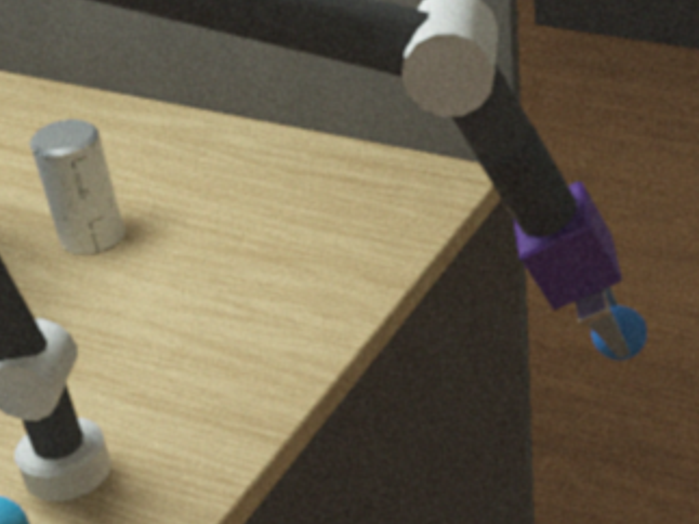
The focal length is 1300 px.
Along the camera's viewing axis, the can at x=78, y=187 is 4.3 feet out.
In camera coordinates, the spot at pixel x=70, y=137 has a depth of 4.3 feet.
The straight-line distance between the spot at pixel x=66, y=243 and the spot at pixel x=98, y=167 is 0.3 feet.
